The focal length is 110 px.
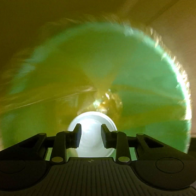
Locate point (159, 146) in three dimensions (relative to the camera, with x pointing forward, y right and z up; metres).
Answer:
(0.071, 0.048, -0.037)

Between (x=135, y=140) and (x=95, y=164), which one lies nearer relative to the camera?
(x=95, y=164)

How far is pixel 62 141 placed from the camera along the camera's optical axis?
0.08 metres

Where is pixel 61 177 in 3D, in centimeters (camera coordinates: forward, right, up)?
(4.3, -1.8, -4.0)

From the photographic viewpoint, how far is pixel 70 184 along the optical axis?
0.130ft

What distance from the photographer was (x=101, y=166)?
0.05 metres

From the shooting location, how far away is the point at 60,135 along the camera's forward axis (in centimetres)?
8.8

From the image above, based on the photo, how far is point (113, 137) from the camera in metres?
0.10

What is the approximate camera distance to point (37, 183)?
0.117 feet

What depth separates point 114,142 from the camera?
100 millimetres

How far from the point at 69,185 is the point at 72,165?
0.047 feet

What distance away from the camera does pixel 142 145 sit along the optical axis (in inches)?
2.87

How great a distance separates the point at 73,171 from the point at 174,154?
64mm

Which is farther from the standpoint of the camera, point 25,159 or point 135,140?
point 135,140

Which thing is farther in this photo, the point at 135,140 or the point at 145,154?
the point at 135,140

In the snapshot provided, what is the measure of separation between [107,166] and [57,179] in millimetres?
28

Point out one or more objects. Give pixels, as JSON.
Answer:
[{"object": "white cup", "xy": [92, 120]}]
